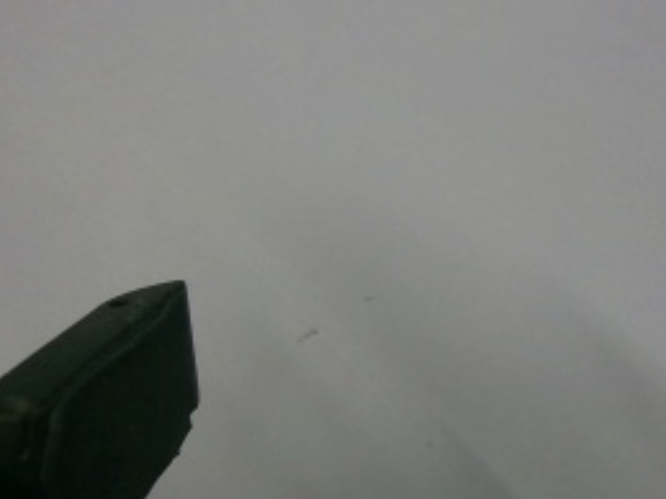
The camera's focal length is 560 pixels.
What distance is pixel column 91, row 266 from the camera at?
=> roughly 6.3 in
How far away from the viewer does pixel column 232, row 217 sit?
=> roughly 6.6 in
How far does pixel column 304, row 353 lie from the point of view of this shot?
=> roughly 5.7 in
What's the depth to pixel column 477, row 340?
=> roughly 5.7 in
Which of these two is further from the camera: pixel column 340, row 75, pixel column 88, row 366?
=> pixel column 340, row 75
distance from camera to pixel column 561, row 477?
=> roughly 4.9 in
